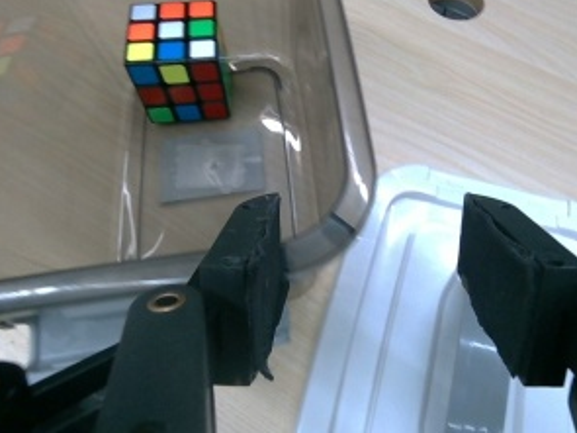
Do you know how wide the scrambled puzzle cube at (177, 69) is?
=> About 5.5 centimeters.
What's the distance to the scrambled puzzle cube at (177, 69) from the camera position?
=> About 26.0 centimeters.
